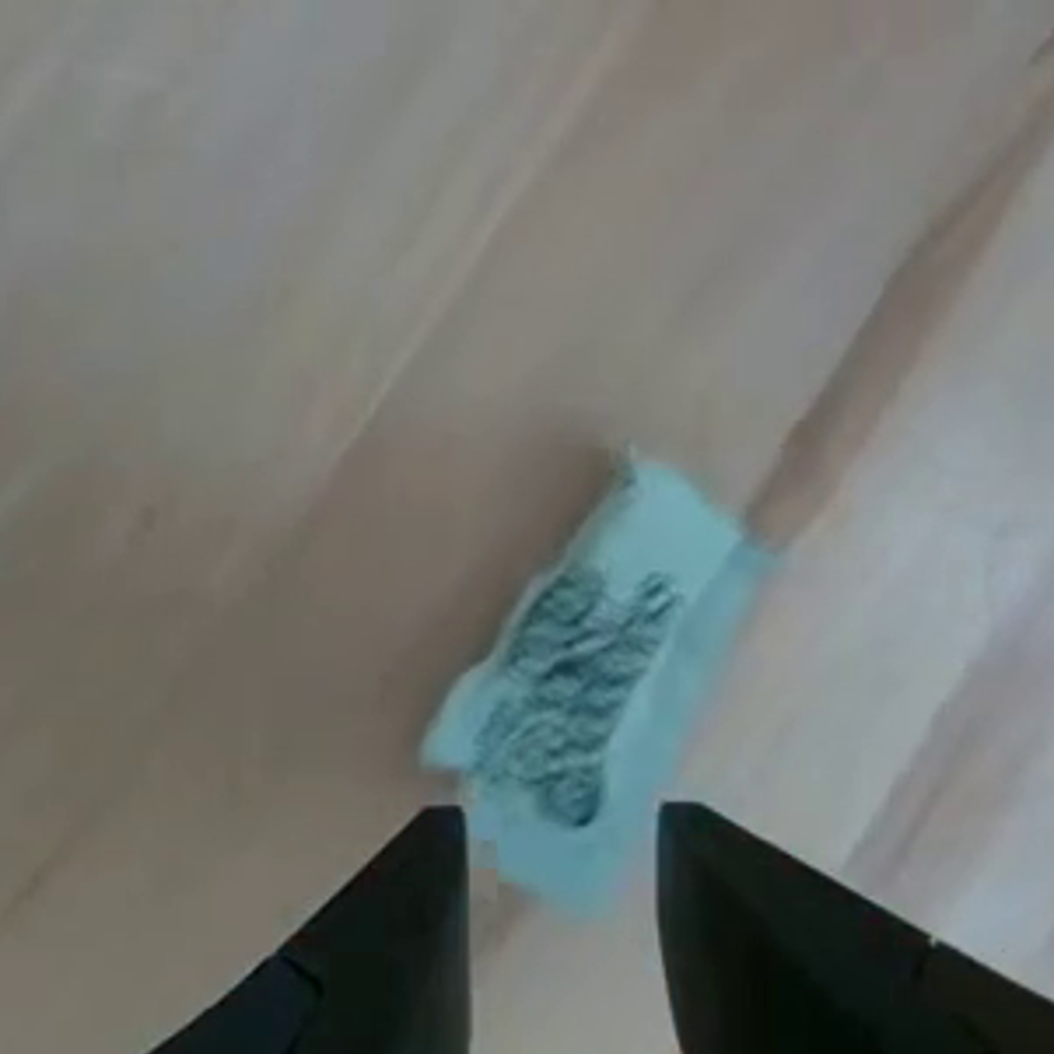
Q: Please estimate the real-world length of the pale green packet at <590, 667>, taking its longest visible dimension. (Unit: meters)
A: 0.050m
